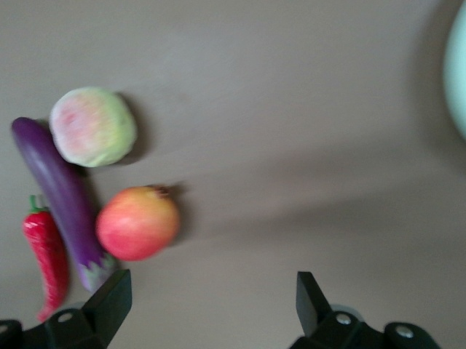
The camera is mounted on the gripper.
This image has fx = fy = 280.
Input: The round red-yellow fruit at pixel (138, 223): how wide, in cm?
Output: 8.3 cm
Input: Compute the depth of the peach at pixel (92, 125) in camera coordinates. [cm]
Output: 25.6 cm
